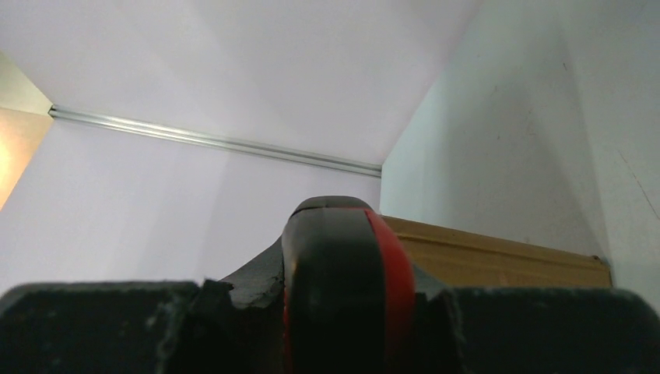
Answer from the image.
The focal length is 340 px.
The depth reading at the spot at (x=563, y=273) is 23.1 cm.
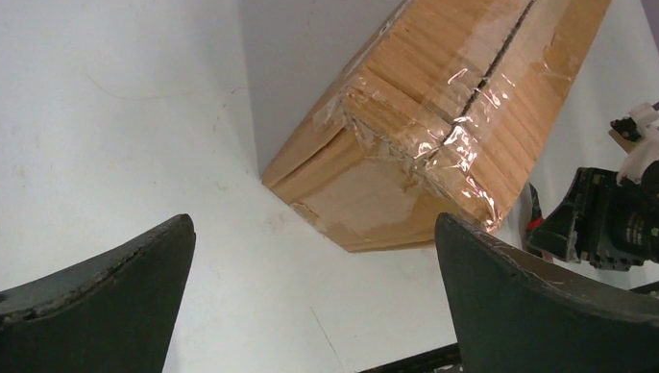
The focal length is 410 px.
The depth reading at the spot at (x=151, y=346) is 11.0 cm.
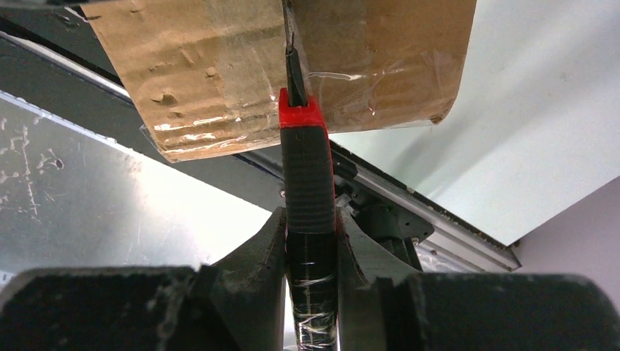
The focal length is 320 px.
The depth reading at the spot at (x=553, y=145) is 40.3 cm.
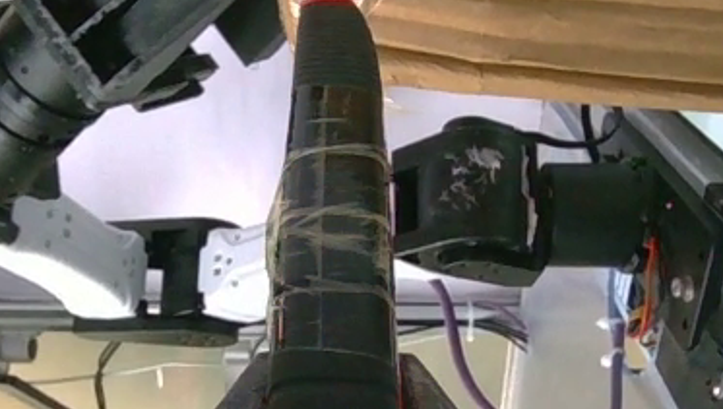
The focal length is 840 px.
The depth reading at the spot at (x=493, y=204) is 45.9 cm.
